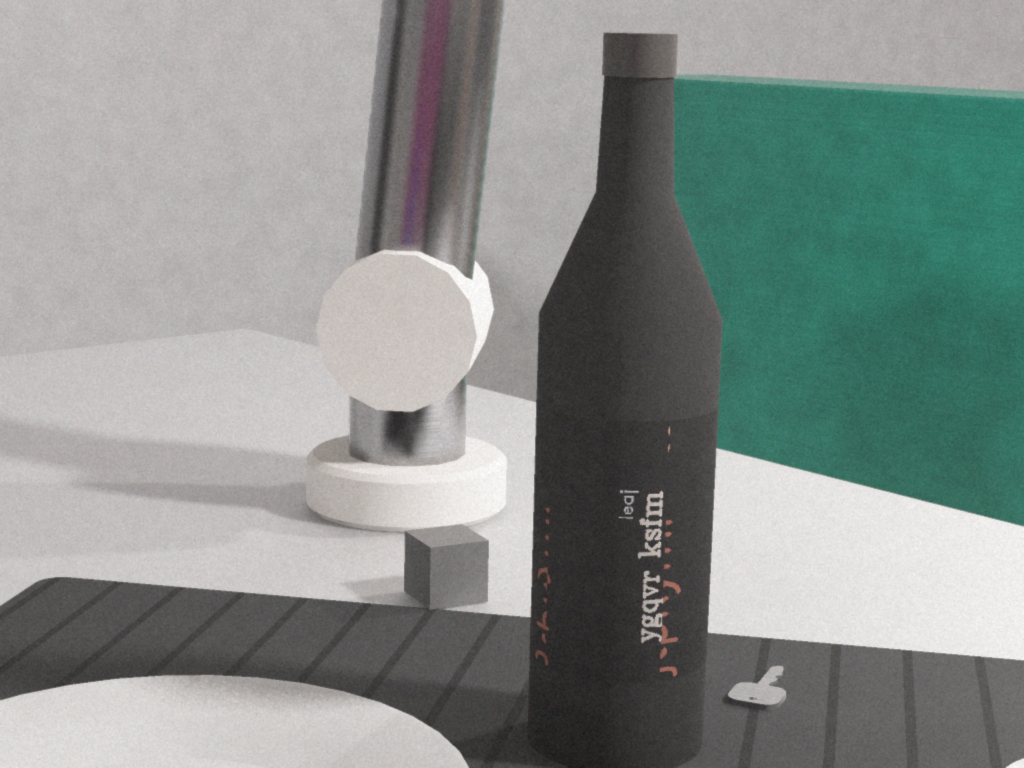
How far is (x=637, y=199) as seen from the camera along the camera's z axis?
722mm

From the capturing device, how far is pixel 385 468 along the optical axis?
1101mm

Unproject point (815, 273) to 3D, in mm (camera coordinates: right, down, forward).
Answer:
(461, -168, 2747)

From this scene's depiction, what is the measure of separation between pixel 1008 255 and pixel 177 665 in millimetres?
1863

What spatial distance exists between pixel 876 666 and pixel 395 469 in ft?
1.120

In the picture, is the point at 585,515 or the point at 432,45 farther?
the point at 432,45

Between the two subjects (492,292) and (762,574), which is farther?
(492,292)

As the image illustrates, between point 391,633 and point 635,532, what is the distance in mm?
224

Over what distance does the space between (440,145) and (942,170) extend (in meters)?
1.632

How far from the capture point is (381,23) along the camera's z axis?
1.076 metres

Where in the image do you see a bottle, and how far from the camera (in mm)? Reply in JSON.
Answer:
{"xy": [625, 450], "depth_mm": 721}

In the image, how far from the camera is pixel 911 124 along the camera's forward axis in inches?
101.80

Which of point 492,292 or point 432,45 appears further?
point 492,292

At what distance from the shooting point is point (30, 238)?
13.505 feet

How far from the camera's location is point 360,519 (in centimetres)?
109.1

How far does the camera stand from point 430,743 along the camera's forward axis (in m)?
0.726

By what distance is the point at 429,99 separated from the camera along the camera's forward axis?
3.481 feet

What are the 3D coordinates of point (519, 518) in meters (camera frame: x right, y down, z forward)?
(0.005, 0.084, 1.126)
